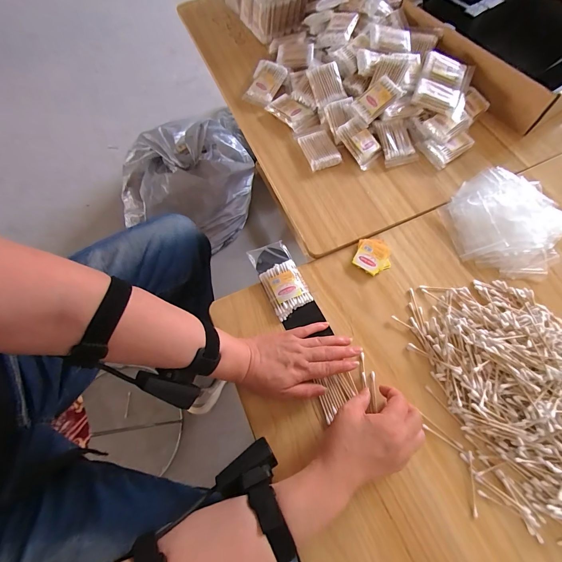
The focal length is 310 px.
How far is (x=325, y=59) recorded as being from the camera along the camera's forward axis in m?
0.62

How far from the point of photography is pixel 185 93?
149.7 cm

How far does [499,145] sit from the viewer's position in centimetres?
58.6

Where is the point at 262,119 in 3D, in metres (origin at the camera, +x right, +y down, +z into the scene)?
(-0.037, -0.326, 0.630)

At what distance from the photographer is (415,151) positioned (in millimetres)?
570

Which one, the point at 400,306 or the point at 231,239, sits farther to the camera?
the point at 231,239

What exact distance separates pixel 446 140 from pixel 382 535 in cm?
61.0

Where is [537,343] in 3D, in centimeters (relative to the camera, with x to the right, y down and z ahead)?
(34.4, 8.3, 41.9)

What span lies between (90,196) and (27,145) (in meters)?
0.51

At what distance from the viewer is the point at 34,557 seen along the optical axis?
0.32m

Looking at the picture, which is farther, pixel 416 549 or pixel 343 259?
pixel 343 259

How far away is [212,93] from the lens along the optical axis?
1.48m

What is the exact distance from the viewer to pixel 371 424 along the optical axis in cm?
35.3

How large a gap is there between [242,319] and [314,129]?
0.39m

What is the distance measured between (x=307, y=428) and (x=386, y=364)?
0.14 meters

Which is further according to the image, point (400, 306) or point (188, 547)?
point (400, 306)

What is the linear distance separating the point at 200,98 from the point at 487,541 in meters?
1.76

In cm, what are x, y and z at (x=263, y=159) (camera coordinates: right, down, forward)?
(-3.3, -23.3, 59.8)

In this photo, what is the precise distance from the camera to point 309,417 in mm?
419

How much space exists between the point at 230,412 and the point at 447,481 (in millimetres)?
660

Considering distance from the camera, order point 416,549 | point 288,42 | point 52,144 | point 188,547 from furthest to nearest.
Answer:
point 52,144 > point 288,42 > point 416,549 > point 188,547

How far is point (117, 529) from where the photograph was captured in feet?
1.14

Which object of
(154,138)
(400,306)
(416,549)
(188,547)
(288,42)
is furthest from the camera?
(154,138)
